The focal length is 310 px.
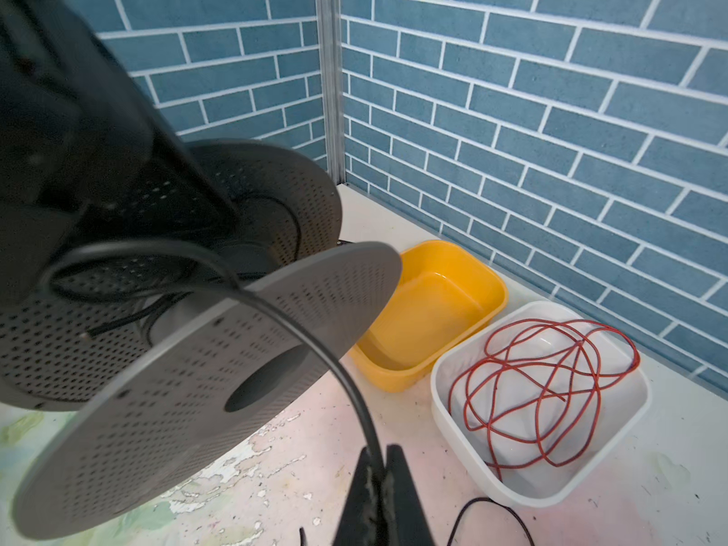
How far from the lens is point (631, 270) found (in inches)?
17.22

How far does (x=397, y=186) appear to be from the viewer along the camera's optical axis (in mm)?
702

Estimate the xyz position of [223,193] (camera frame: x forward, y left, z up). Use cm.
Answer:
(13.4, 5.9, 3.1)

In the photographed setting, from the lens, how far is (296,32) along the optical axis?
59.3cm

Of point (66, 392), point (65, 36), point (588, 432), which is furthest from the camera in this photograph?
point (588, 432)

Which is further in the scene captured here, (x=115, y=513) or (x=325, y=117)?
(x=325, y=117)

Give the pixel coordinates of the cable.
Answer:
[323, 351]

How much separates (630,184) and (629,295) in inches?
6.40

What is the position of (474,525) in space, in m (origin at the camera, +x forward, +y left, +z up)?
(0.296, -0.112, -0.239)

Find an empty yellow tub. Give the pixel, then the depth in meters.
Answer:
[430, 308], 0.489 meters

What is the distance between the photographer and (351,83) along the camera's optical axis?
0.663 metres

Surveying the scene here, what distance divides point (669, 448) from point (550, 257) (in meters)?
0.286

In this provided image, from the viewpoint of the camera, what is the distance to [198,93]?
0.521 meters

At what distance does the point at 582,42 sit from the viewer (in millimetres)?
374

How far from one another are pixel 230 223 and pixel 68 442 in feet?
0.308

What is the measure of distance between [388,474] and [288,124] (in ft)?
2.280

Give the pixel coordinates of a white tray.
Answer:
[548,492]

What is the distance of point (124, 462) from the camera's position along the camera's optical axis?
11.3 cm

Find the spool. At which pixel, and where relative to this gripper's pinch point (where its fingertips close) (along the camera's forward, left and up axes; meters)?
(198, 392), offset (0.023, 0.064, 0.013)

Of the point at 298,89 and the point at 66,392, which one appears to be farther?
the point at 298,89

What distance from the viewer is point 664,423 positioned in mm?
366
